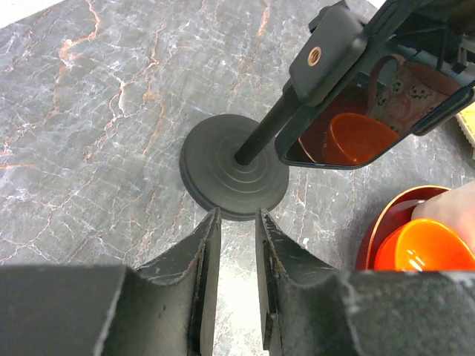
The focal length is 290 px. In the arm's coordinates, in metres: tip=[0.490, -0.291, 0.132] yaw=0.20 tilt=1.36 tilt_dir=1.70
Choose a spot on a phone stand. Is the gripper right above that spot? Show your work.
Phone stand: at (234, 174)
Going straight down, the gripper lands at: (198, 259)
Offset right in the image ≈ 0.027 m
Offset up in the image ≈ 0.077 m
Image right, in the arm's axes = (cos(yaw), sin(yaw)) = (cos(0.20), sin(0.20)) = (0.980, 0.199)
Image up, in the arm's axes = (-sin(yaw), cos(yaw)) = (-0.199, 0.980)
Move = offset right × image right + offset up × image up = 0.027 × (0.980, 0.199) + 0.077 × (-0.199, 0.980) = (0.011, 0.081) m
Goal = tip + move = (0.490, -0.291) + (0.011, 0.081) = (0.501, -0.210) m
Length of the move = √(0.011² + 0.081²) = 0.082 m
Lined up (within 0.02 m)? 0.082 ≥ 0.02, so no
